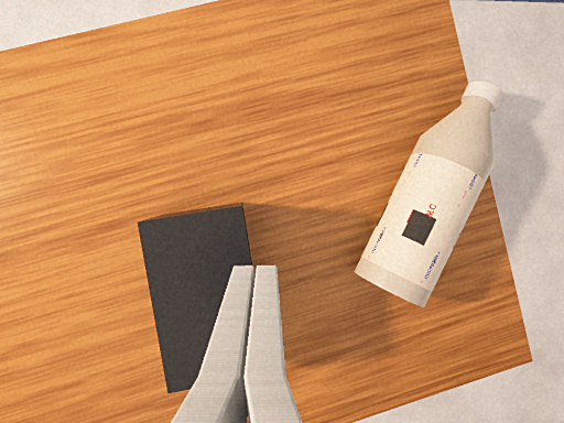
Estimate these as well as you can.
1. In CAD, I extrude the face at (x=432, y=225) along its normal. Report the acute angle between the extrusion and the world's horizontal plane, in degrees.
81
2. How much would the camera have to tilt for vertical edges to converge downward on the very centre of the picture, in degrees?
7
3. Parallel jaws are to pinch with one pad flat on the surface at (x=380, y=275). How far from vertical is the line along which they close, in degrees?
43
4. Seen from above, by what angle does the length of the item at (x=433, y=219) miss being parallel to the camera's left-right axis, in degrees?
64
